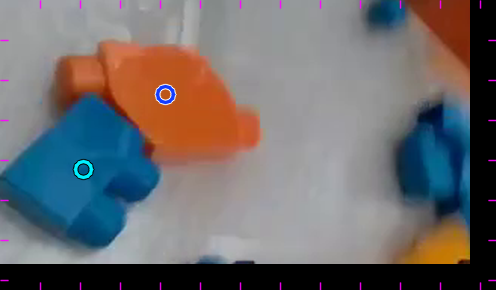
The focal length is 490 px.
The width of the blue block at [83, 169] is 69 mm.
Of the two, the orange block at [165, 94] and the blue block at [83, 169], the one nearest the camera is the blue block.
